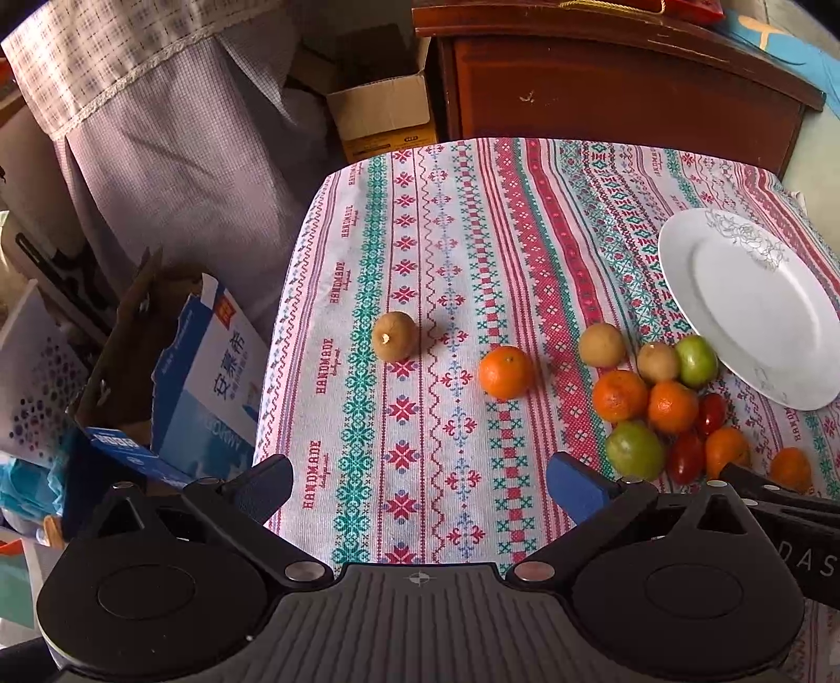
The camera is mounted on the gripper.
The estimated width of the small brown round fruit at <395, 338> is 0.028 meters.
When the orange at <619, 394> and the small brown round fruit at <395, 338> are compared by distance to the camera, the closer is the orange.
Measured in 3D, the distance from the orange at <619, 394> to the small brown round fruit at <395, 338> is 0.130 meters.
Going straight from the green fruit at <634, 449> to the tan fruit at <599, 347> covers 0.064 meters.
